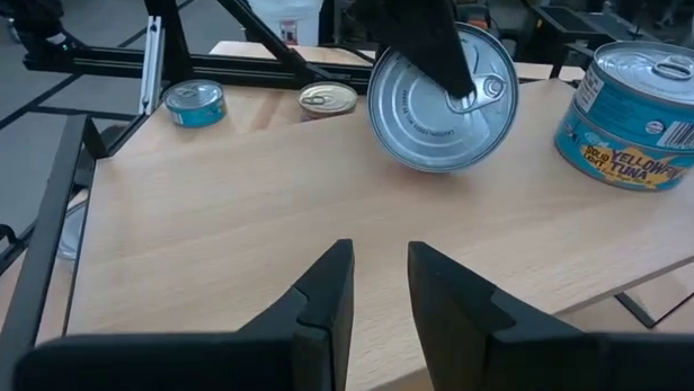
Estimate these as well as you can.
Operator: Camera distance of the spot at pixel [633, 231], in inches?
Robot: 8.2 inches
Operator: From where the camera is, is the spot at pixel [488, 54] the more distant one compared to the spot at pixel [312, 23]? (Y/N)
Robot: N
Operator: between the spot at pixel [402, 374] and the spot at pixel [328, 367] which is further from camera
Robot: the spot at pixel [402, 374]
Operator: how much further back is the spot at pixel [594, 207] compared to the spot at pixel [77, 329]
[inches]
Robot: 2.5 inches
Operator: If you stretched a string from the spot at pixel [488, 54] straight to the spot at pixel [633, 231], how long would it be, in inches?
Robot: 5.2 inches
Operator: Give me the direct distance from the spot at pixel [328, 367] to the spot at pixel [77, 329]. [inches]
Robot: 5.8 inches
